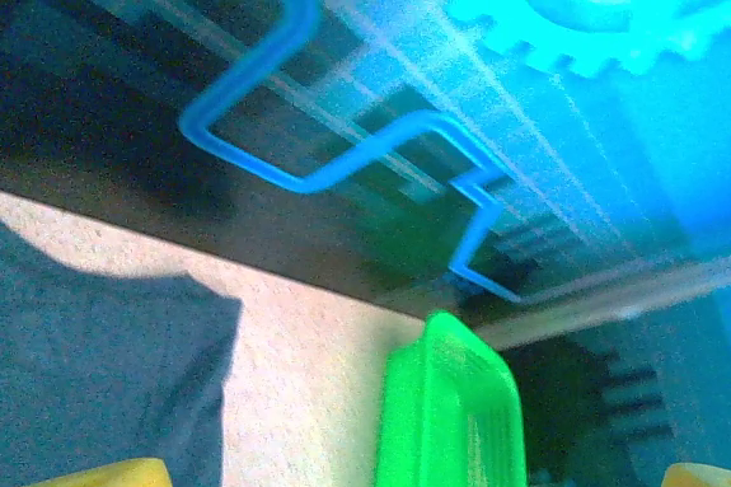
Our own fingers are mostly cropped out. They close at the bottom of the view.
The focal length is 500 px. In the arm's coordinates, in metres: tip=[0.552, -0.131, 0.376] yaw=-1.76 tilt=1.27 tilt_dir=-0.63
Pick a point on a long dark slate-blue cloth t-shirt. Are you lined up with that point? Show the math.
Long dark slate-blue cloth t-shirt: pixel (115, 365)
Going straight down, the gripper lands: left of the picture
Gap right in the picture ≈ 0.072 m
Gap up in the picture ≈ 0.149 m
Picture right, in the arm's axes = (cos(yaw), sin(yaw)) = (cos(-1.76), sin(-1.76)) = (-0.188, -0.982)
Picture up, in the arm's axes = (-sin(yaw), cos(yaw)) = (0.982, -0.188)
Move = gap right · picture right + gap up · picture up = 0.072 · (-0.188, -0.982) + 0.149 · (0.982, -0.188) = (0.133, -0.099) m
Goal = tip + move = (0.552, -0.131) + (0.133, -0.099) = (0.685, -0.230) m
Distance to move = √(0.133² + (-0.099)²) = 0.166 m
Lined up (within 0.02 m)? 0.166 ≥ 0.02, so no
